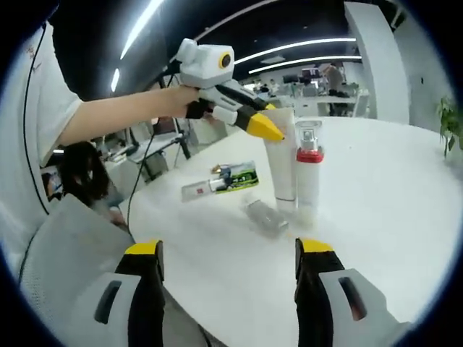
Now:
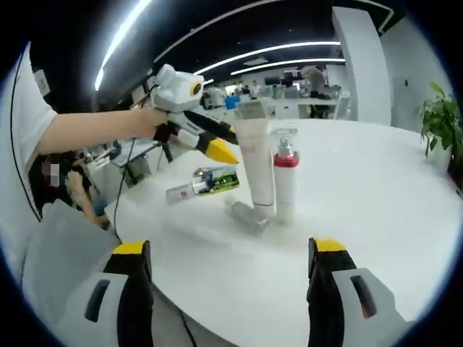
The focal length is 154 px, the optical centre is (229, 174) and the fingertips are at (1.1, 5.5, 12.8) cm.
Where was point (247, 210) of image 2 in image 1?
[266, 209]
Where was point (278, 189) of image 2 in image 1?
[300, 187]
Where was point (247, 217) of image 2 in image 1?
[265, 218]
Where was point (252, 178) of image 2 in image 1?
[275, 172]
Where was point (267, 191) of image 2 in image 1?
[291, 187]
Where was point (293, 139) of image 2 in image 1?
[317, 133]
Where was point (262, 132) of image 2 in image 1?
[287, 122]
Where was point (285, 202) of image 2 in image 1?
[307, 201]
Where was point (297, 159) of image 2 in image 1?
[322, 154]
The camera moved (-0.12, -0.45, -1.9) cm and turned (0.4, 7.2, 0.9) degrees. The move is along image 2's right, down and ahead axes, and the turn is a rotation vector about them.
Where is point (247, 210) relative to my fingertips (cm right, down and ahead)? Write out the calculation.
Same point in image 1: (266, 209)
Lens distortion: small
With the camera's turn undone = (266, 209) rotated by (-0.4, -7.2, -0.9) degrees = (247, 209)
Parallax in y = 209 - 210 = -1 px, too small to triangulate
Depth ≈ 28.9 cm
Right of the camera ≈ 3.6 cm
Down from the camera ≈ 6.9 cm
Offset = (right, down, depth) - fingertips = (3.6, 6.9, 28.9) - (1.1, 5.5, 12.8) = (2.5, 1.4, 16.1) cm
Would closing now pinch that exact spot? no
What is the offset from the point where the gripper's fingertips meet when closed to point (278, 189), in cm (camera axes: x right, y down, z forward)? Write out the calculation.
Same point in image 1: (300, 187)
Lens distortion: small
With the camera's turn undone = (300, 187) rotated by (-0.4, -7.2, -0.9) degrees = (278, 187)
Parallax in y = 187 - 189 = -2 px, too small to triangulate
Depth ≈ 24.1 cm
Right of the camera ≈ 8.0 cm
Down from the camera ≈ 2.6 cm
Offset = (right, down, depth) - fingertips = (8.0, 2.6, 24.1) - (1.1, 5.5, 12.8) = (6.9, -2.9, 11.3) cm
Would closing now pinch that exact spot? no
